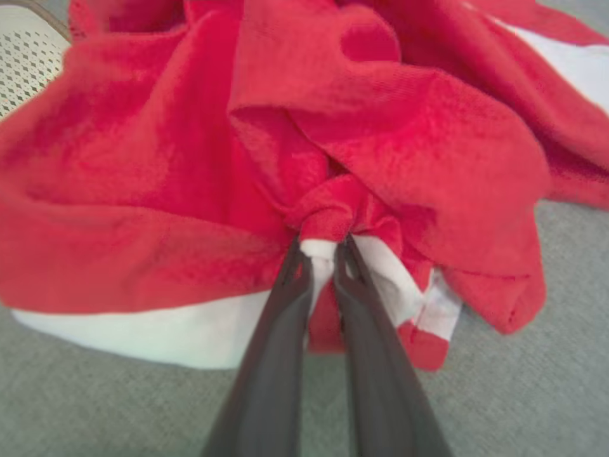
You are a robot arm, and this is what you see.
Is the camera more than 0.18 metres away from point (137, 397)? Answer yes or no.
no
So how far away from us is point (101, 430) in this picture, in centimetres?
11.5
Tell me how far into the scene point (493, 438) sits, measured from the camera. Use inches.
4.1
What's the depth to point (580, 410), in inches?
4.1
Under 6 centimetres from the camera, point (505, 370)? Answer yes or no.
no
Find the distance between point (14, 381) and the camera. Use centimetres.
12.4
